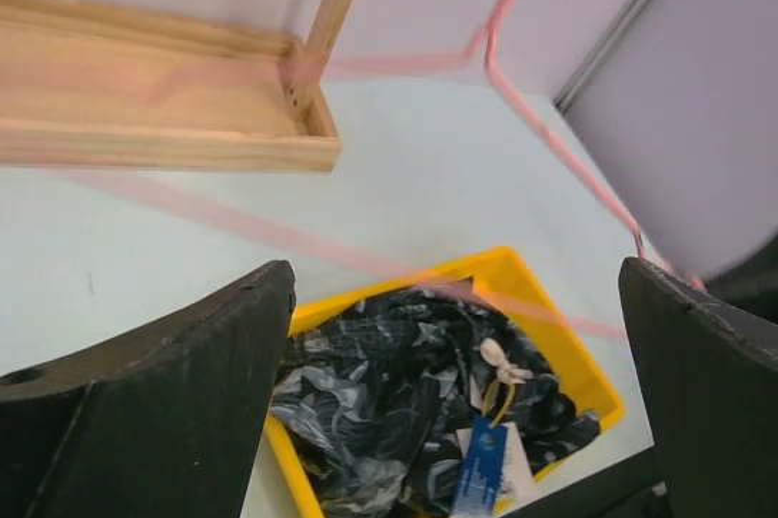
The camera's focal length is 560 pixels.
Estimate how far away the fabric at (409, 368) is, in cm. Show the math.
Actual size ≈ 17.9 cm
Opposite edges: (373, 297), (459, 464)
Size in the image = √((459 - 373)² + (464 - 297)²) = 188 px
Depth = focal length · actual size / size in the image = 560 · 17.9 / 188 = 53.3 cm
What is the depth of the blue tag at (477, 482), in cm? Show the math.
Actual size ≈ 3.7 cm
Opposite edges: (459, 478), (499, 488)
Size in the image = √((499 - 459)² + (488 - 478)²) = 41 px
Depth = focal length · actual size / size in the image = 560 · 3.7 / 41 = 50.5 cm
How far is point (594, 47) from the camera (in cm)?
117.2
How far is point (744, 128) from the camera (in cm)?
96.5
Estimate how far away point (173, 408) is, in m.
0.087
